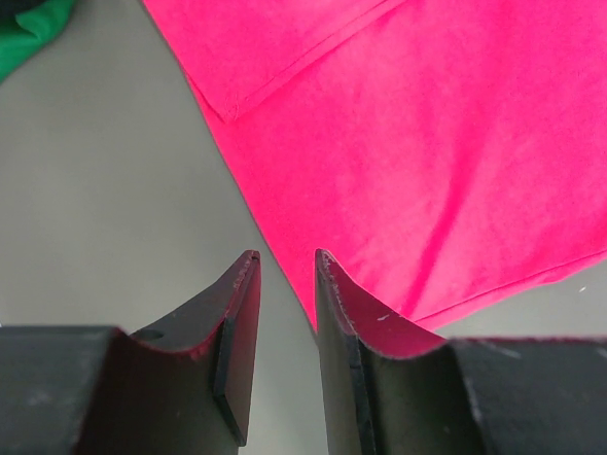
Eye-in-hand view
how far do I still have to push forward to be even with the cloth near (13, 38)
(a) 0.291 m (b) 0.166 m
b
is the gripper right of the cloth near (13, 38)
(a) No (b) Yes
b
